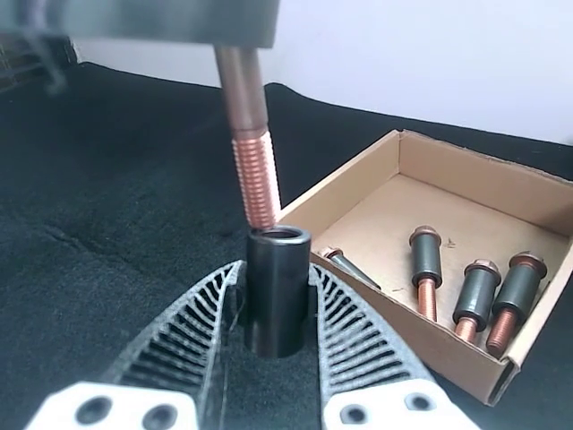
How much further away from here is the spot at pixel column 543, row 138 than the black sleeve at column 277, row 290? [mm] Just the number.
273
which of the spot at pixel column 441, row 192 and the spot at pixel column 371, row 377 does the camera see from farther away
spot at pixel column 441, row 192
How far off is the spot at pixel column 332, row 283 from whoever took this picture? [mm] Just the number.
119
